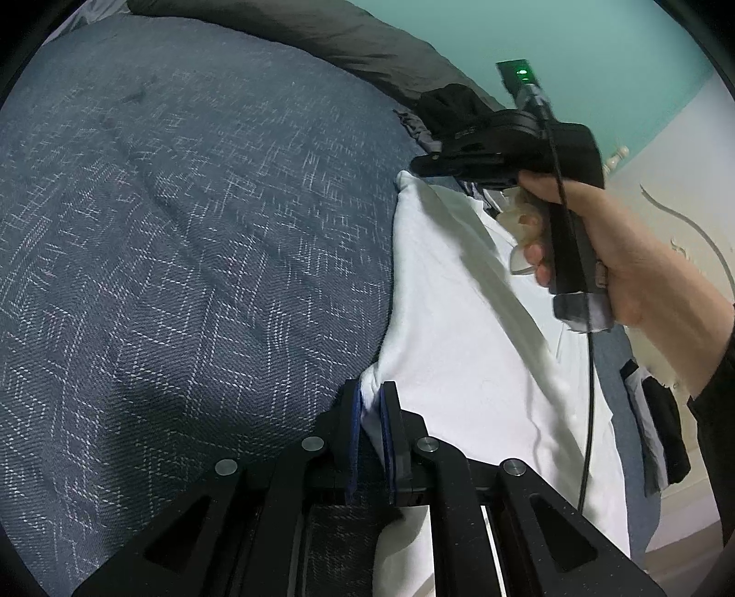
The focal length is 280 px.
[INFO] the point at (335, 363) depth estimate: 12.6 cm
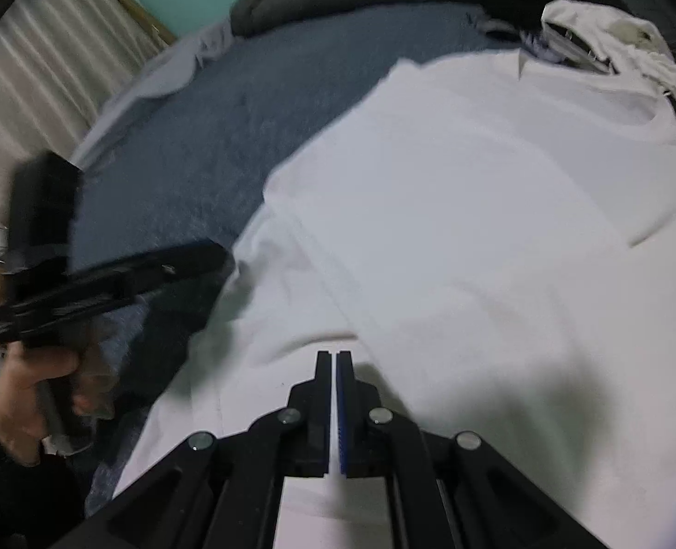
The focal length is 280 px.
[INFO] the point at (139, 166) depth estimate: 42.3 cm
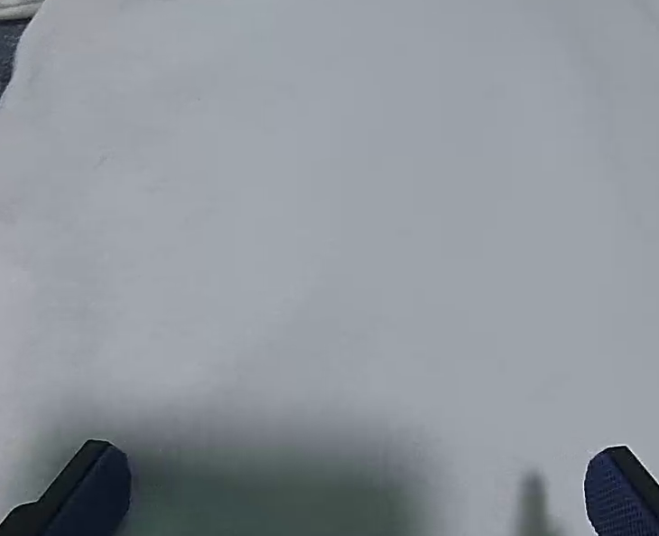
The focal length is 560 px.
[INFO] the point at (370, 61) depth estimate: 17.7 cm
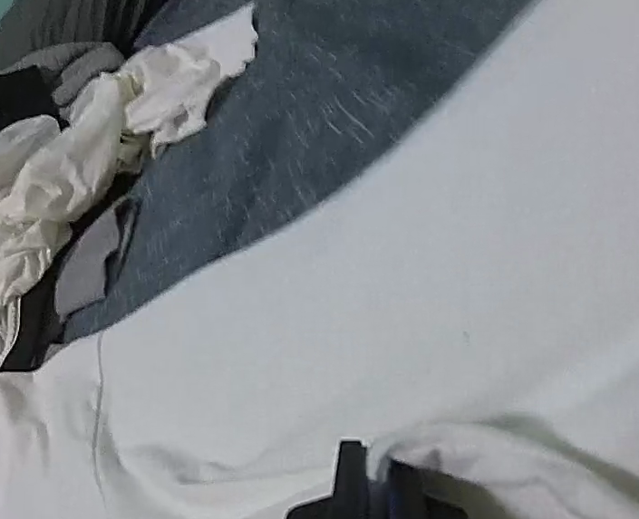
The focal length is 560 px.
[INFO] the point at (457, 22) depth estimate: 19.8 cm
